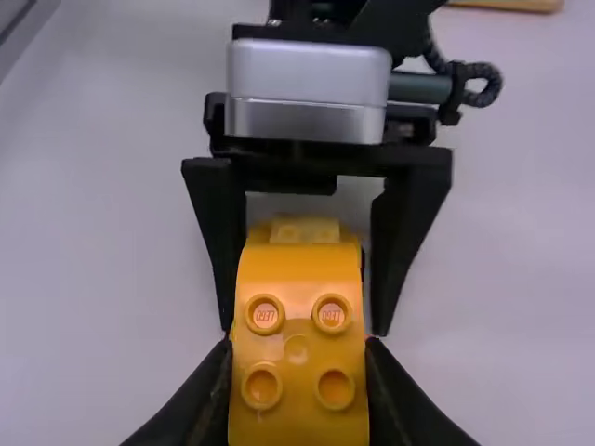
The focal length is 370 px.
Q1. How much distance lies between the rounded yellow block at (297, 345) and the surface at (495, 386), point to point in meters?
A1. 0.138m

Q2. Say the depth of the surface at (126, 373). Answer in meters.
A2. 0.164m

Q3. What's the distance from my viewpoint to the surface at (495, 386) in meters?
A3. 0.172m

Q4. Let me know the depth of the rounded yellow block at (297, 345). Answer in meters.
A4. 0.085m

